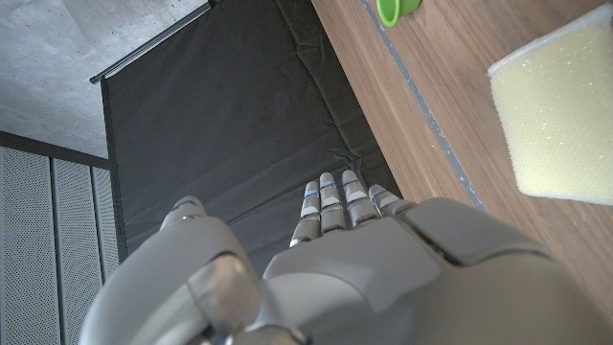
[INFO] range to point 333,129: 24.6 in
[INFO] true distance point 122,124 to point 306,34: 29.6 in
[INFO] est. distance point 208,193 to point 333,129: 16.8 in
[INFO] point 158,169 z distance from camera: 28.8 in
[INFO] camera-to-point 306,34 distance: 28.1 in
